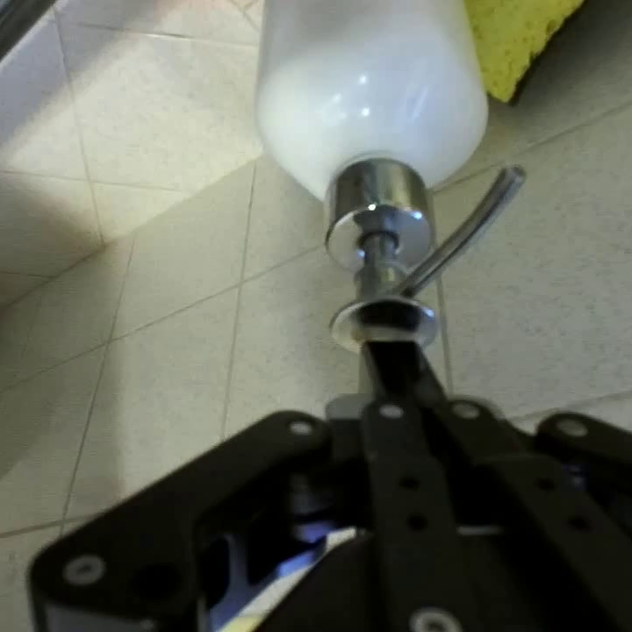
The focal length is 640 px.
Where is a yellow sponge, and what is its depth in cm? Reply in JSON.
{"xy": [513, 38], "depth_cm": 23.5}
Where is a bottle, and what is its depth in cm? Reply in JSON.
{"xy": [369, 95], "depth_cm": 18.1}
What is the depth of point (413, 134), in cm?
18.7
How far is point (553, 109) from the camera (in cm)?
25.2
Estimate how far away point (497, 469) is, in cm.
10.1
